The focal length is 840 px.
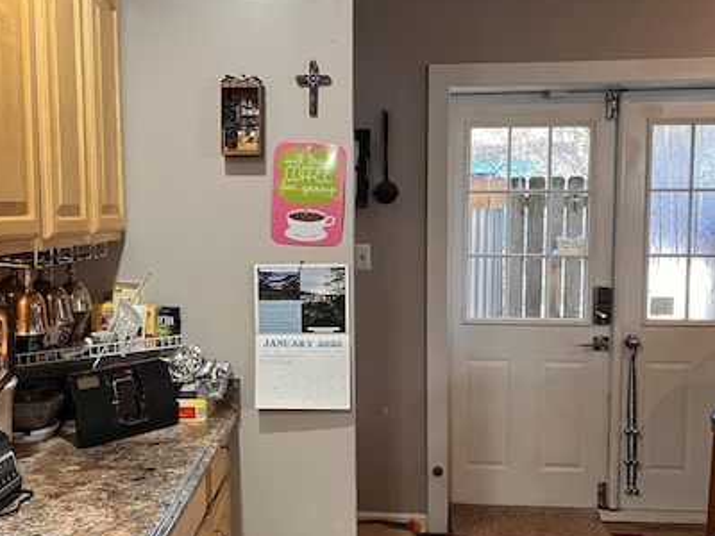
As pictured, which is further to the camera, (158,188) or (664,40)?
(664,40)

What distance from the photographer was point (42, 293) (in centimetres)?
213

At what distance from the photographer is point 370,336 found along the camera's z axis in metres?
3.78

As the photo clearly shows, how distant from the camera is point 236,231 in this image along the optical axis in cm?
249

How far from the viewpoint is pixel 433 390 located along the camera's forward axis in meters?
3.76

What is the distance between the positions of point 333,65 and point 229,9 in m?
0.35

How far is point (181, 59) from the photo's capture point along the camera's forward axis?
2.45 metres

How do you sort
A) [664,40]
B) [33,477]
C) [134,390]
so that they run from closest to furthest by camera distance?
1. [33,477]
2. [134,390]
3. [664,40]

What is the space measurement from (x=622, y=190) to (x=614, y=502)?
57.7 inches

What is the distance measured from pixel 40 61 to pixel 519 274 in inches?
105

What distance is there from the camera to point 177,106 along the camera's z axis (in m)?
2.46

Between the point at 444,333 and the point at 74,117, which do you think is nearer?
the point at 74,117

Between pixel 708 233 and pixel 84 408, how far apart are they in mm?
2966

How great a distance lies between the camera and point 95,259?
255cm

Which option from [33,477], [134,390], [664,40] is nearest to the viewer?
[33,477]

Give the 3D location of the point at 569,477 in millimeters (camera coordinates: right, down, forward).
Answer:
(1005, 1001, 4071)

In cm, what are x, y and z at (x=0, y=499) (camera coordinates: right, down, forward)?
(-70, 46, 161)

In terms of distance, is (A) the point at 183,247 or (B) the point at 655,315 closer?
(A) the point at 183,247

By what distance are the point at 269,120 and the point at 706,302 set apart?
246cm

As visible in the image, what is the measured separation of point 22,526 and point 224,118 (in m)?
1.30

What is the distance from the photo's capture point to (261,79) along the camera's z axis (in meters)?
2.45

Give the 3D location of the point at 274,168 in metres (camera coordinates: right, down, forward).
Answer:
(-0.25, -0.29, 2.46)

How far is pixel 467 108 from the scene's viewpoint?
392 cm
